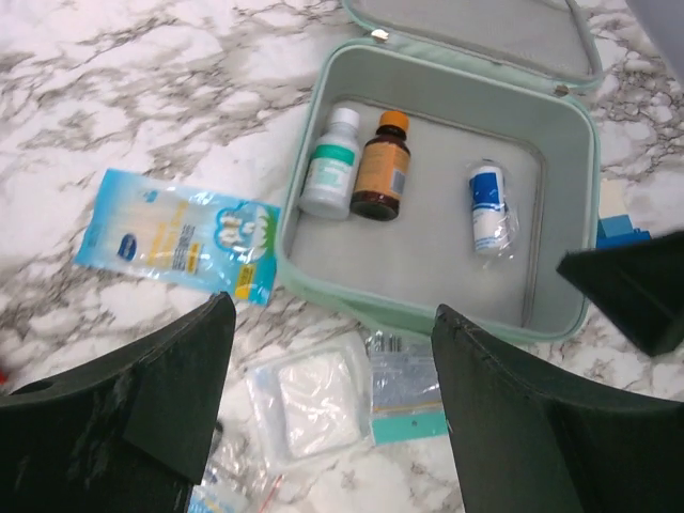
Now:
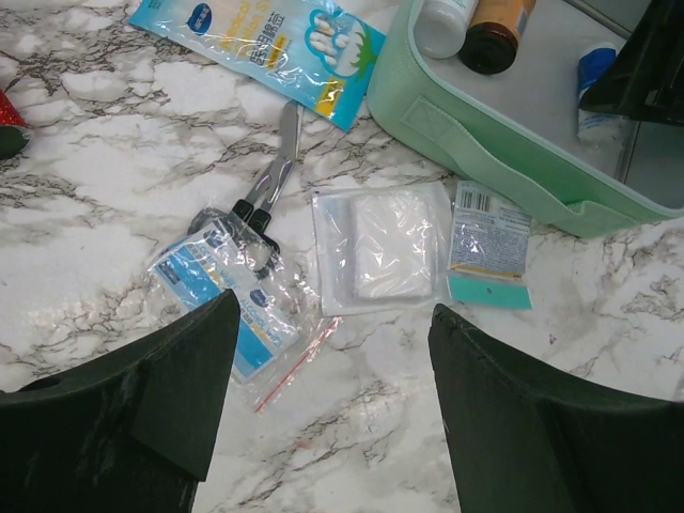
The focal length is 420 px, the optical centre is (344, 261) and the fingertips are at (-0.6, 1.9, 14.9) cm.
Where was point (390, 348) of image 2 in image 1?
[334, 492]
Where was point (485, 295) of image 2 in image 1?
[411, 428]
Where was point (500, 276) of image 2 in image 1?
[423, 406]
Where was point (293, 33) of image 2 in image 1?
[204, 238]
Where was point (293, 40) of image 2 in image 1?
[204, 243]
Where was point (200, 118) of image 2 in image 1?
[141, 326]
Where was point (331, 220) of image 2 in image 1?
[264, 388]
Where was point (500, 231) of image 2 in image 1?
[415, 367]
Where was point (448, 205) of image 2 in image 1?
[364, 353]
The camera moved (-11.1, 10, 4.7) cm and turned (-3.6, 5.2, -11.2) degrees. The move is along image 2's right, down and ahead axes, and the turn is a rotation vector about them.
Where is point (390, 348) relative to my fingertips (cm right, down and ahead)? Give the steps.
Match in image 1: (334, 492)
Lens distortion: small
Without the rotation = (334, 492) rotated by (3.6, -5.2, 11.2) degrees = (255, 451)
Shift in x = 255 - 390 = -135 px
Pixels from centre = 255 - 344 = -89 px
Depth = (focal length * move right - pixels from centre * move ahead) / shift = (420 * (-11.1) - (-89) * 4.7) / (-135) = (-4662 - (-418.3)) / (-135) = -4243.7 / (-135) = 31.4 cm
Right of the camera = (x - centre x) * depth / focal length = (390 - 344) * 31.4 / 420 = 3.4 cm
Down from the camera = (y - centre y) * depth / focal length = (348 - 261) * 31.4 / 420 = 6.5 cm
Offset = (right, down, depth) - fingertips = (3.4, 6.5, 31.4) - (-0.6, 1.9, 14.9) = (4.0, 4.6, 16.5) cm
Is that point where the fingertips would close? no
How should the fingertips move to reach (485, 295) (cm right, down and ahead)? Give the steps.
Match in image 1: (411, 428)
Lens distortion: small
Without the rotation = (411, 428) rotated by (3.6, -5.2, 11.2) degrees = (341, 403)
Shift in x = 341 - 485 = -144 px
Pixels from centre = 341 - 344 = -3 px
Depth = (focal length * move right - pixels from centre * move ahead) / shift = (420 * (-11.1) - (-3) * 4.7) / (-144) = (-4662 - (-14.1)) / (-144) = -4647.9 / (-144) = 32.3 cm
Right of the camera = (x - centre x) * depth / focal length = (485 - 344) * 32.3 / 420 = 10.8 cm
Down from the camera = (y - centre y) * depth / focal length = (295 - 261) * 32.3 / 420 = 2.6 cm
Offset = (right, down, depth) - fingertips = (10.8, 2.6, 32.3) - (-0.6, 1.9, 14.9) = (11.4, 0.7, 17.4) cm
Is that point where the fingertips would close? no
